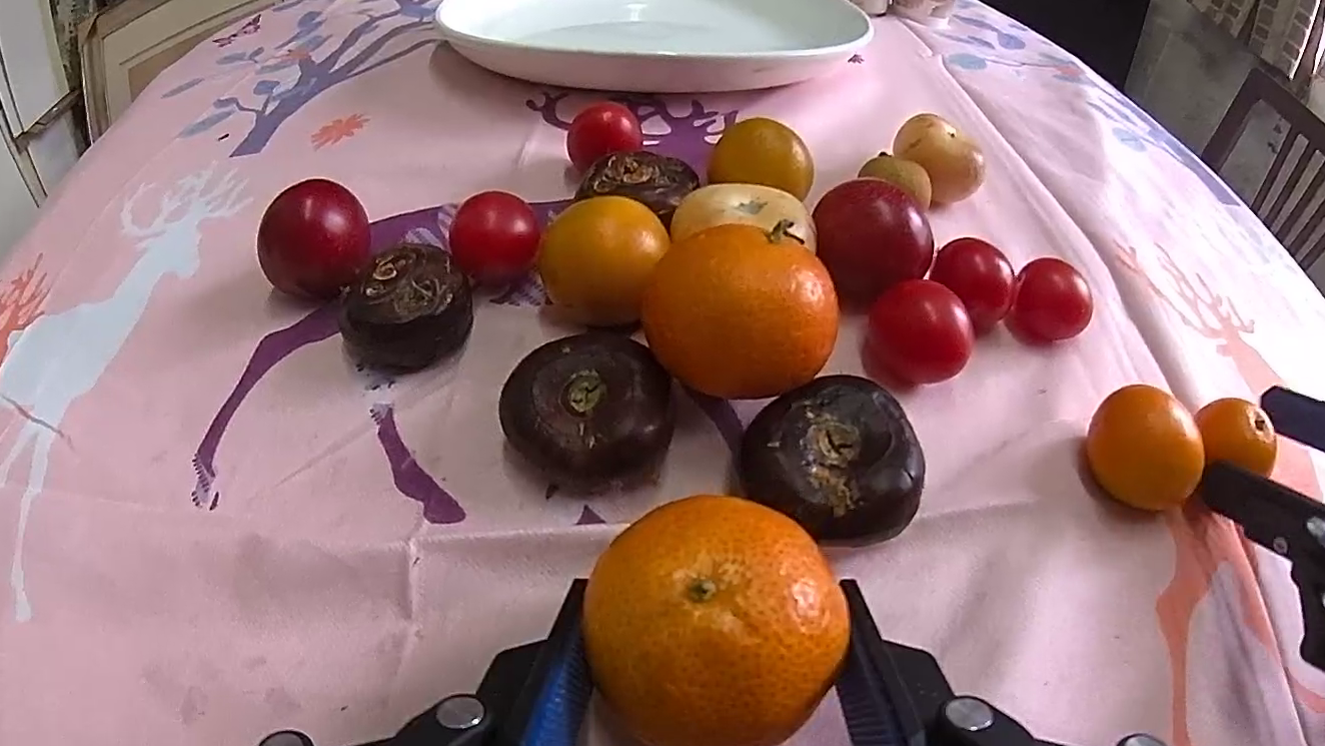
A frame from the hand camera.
Input: Verify: width of the mandarin at (716, 625) > 9 centimetres?
Options: Yes | No
Output: No
Input: please estimate depth for the white plate at (542, 47)
Options: 6 centimetres | 21 centimetres | 40 centimetres | 12 centimetres
Output: 21 centimetres
